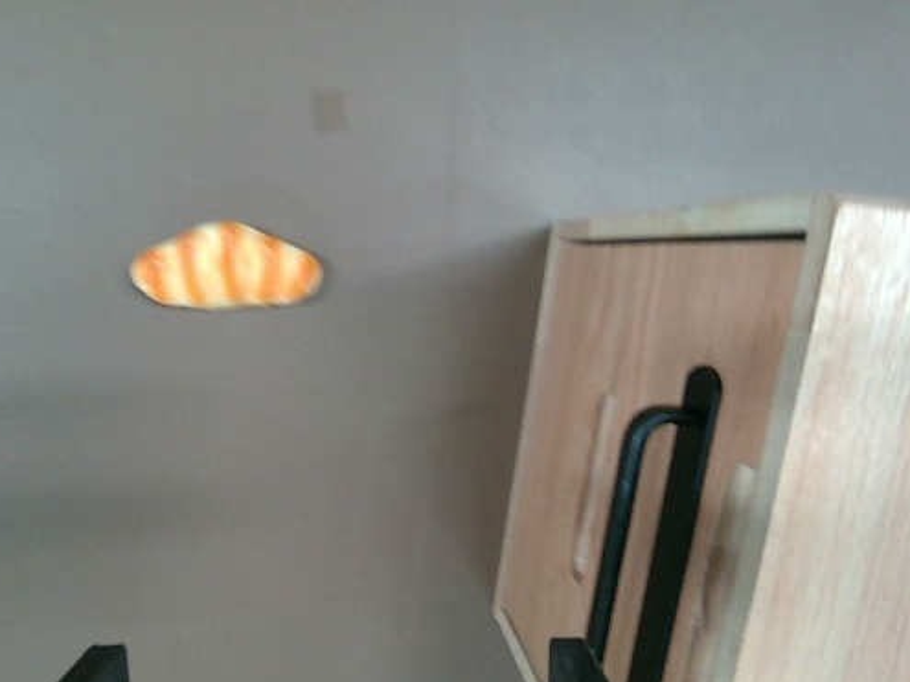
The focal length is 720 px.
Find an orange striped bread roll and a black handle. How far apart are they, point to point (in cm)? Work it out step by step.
Orange striped bread roll: at (221, 265), depth ~ 51.4 cm
Black handle: at (695, 418), depth ~ 32.6 cm
Gap in the image plane ~ 28.1 cm
Depth gap = 51.4 - 32.6 = 18.8 cm
Total distance = sqrt(gap in the image plane**2 + depth gap**2) = sqrt(28.1**2 + 18.8**2) = 33.8 cm
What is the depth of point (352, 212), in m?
0.552
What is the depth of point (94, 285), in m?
0.545
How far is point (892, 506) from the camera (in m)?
0.273
